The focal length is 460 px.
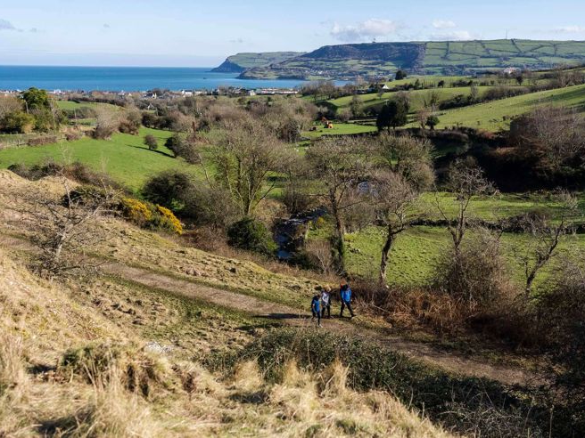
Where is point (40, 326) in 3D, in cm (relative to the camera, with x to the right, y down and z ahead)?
(-501, 214, 919)

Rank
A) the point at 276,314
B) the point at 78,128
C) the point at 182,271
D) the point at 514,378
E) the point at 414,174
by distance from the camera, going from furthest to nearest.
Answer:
the point at 78,128 → the point at 414,174 → the point at 182,271 → the point at 276,314 → the point at 514,378

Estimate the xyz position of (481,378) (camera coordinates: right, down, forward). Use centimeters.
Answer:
(508, 431, 1233)

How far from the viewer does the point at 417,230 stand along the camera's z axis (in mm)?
40748

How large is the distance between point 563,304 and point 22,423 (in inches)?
628

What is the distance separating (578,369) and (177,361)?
25.0ft

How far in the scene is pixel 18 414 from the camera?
16.7 feet

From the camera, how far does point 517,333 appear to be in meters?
15.4

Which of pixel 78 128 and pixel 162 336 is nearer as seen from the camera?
pixel 162 336

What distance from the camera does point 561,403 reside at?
373 inches

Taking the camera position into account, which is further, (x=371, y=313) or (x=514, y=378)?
(x=371, y=313)

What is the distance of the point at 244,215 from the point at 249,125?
15.8 m

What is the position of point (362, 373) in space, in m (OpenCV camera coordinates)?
(1.54, 3.41, 10.14)

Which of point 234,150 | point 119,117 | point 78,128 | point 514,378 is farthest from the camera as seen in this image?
point 119,117

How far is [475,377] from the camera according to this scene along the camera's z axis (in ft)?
40.5

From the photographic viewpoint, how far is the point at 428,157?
54767 millimetres

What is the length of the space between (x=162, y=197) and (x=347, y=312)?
26.8 metres

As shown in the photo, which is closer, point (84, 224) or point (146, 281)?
point (84, 224)

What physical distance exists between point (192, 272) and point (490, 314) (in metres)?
12.0

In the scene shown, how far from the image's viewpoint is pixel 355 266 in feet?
105

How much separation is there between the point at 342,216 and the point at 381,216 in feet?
39.1

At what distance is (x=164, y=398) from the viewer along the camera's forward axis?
6543mm

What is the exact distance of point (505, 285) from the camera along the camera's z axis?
1763 centimetres
